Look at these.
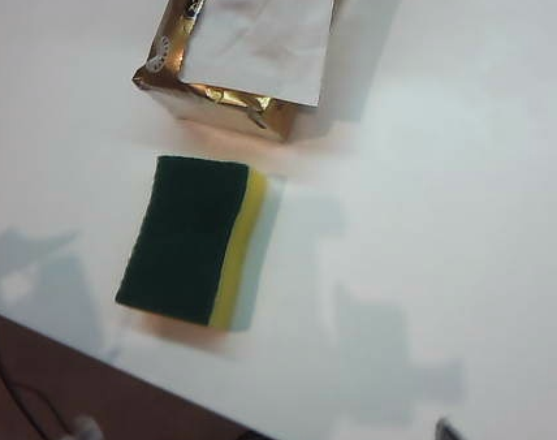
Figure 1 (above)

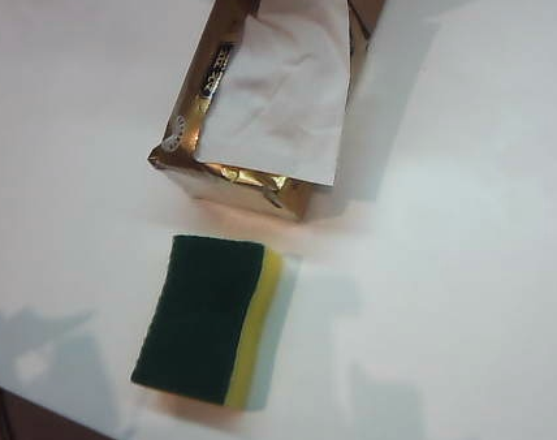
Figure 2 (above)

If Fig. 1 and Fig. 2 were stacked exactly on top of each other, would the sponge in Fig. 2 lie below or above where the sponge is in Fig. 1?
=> Below
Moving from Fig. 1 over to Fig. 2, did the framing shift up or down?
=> Up
